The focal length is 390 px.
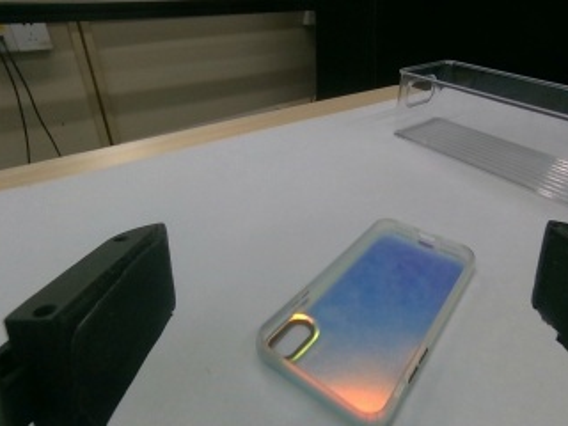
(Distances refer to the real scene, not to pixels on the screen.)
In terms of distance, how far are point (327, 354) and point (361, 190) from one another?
17.3cm

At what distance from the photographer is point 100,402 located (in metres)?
0.067

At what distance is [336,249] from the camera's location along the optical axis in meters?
0.270

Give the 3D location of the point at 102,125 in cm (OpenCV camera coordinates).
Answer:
(-64.1, -31.2, 141.7)

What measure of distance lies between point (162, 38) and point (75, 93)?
0.352 m

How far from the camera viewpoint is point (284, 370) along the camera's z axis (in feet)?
0.623

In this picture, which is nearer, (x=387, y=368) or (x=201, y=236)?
(x=387, y=368)

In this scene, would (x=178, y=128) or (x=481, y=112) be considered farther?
(x=178, y=128)

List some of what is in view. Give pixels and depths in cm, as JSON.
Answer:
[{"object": "phone case", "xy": [373, 320], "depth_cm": 21.4}]

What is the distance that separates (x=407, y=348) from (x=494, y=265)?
102 mm

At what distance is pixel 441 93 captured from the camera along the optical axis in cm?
37.1

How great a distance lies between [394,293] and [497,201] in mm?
159

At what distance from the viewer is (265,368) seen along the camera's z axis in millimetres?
193

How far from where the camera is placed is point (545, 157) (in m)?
0.311

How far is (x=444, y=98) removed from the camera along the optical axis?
37.0 centimetres

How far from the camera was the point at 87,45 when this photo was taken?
128.2cm

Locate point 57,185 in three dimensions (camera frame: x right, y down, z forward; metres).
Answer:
(-0.191, -0.023, 0.342)

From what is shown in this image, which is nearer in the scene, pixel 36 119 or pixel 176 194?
pixel 176 194
